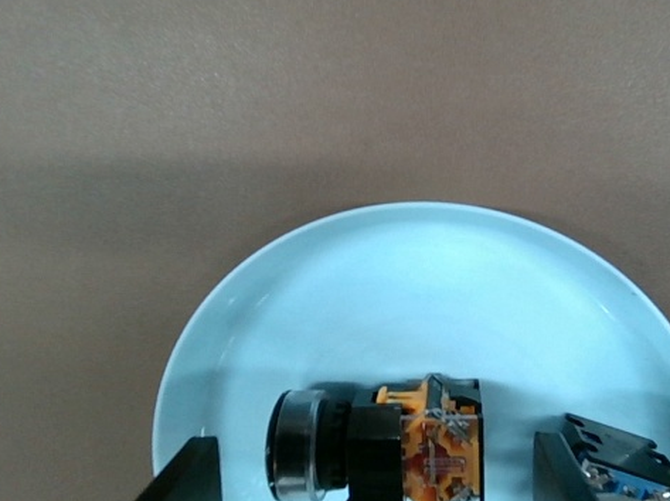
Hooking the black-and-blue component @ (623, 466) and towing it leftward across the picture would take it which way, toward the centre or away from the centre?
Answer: toward the centre
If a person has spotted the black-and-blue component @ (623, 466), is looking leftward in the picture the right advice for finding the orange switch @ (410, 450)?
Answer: yes
